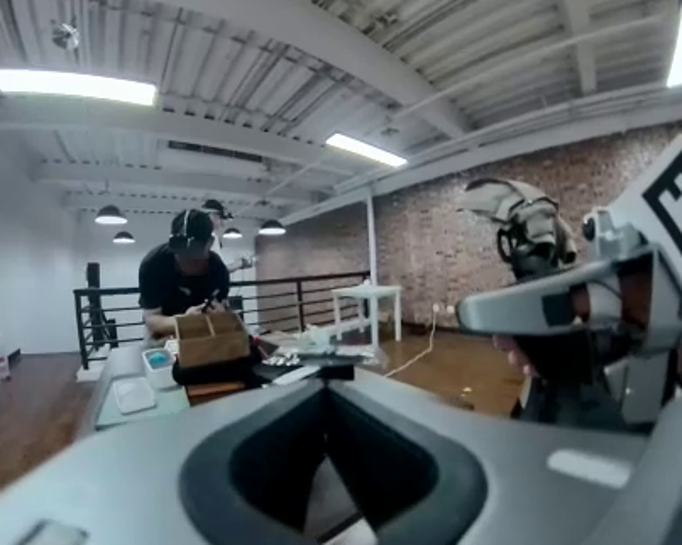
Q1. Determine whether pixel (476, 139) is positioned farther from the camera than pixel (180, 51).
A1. yes

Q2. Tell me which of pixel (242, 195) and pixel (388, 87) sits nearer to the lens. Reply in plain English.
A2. Comparing pixel (242, 195) and pixel (388, 87), the smaller distance from the camera belongs to pixel (388, 87).

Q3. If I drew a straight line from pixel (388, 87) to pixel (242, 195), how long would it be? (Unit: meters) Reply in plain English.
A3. The estimated distance from pixel (242, 195) to pixel (388, 87) is 3.53 m.

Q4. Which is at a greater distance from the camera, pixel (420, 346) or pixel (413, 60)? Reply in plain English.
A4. Comparing pixel (420, 346) with pixel (413, 60), the object at greater depth is pixel (420, 346).

